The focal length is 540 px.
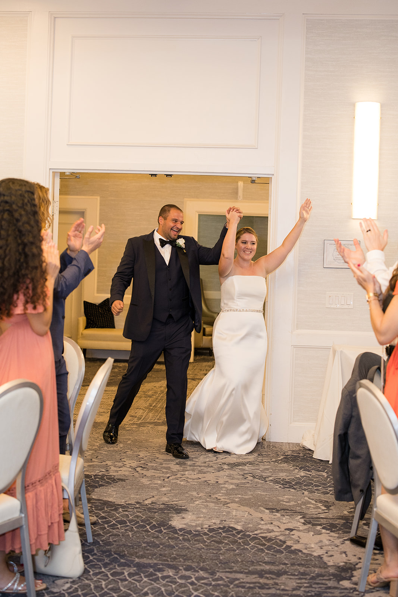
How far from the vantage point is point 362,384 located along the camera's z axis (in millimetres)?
2133

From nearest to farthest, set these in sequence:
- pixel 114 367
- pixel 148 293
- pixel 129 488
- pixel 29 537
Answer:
pixel 29 537
pixel 129 488
pixel 148 293
pixel 114 367

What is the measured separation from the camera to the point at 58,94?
4.57 m

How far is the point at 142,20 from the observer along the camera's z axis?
14.8ft

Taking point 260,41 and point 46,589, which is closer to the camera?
point 46,589

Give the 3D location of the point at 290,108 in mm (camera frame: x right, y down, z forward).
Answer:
(759, -1569, 4480)

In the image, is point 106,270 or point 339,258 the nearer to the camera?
point 339,258

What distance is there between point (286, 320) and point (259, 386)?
0.62 meters

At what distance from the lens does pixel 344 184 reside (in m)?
4.52

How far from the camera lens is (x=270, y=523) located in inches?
114

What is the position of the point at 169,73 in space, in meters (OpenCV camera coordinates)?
(-0.25, -1.88, 4.53)

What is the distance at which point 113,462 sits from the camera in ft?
12.5

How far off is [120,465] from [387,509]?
2148 millimetres

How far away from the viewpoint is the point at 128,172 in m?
4.63

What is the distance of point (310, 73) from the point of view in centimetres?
448

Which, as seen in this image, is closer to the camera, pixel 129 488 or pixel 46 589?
pixel 46 589

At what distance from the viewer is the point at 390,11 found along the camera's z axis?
4449mm

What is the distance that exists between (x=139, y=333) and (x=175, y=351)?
304mm

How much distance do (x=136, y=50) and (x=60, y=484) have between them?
3649 mm

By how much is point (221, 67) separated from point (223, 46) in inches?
6.7

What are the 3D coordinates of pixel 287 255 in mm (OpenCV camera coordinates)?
(734, -353, 4477)

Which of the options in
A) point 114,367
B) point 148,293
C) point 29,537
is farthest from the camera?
point 114,367

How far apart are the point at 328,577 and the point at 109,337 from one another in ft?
22.1
